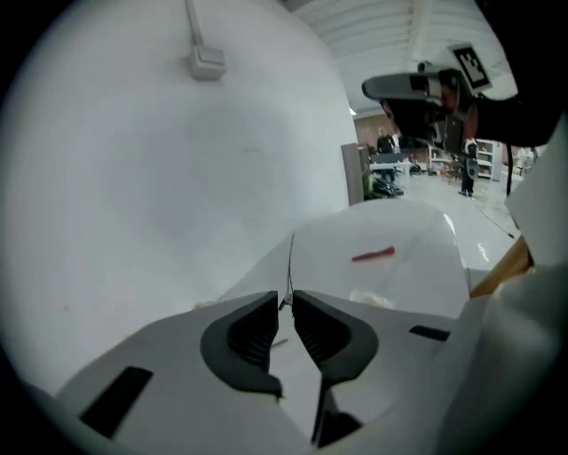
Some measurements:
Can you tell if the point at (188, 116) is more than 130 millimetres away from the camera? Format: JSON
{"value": true}

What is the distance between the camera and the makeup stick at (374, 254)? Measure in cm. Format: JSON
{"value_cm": 31}

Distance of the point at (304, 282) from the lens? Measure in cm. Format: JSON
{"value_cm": 31}

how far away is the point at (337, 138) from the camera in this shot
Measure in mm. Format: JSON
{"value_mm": 894}

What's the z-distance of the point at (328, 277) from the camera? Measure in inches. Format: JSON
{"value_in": 12}

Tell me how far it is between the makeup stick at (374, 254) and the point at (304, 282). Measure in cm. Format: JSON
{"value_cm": 20}

